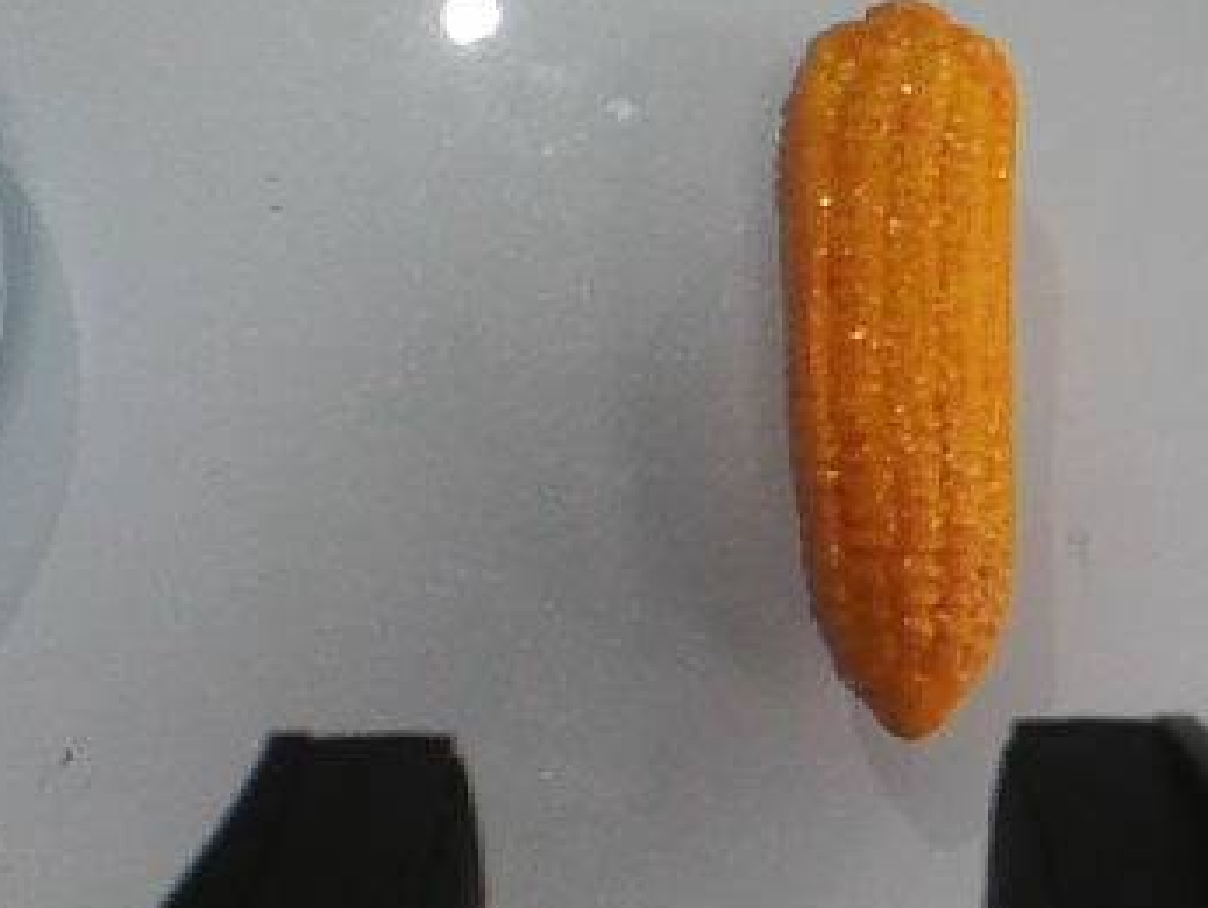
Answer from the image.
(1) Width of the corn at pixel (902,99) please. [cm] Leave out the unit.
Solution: 4
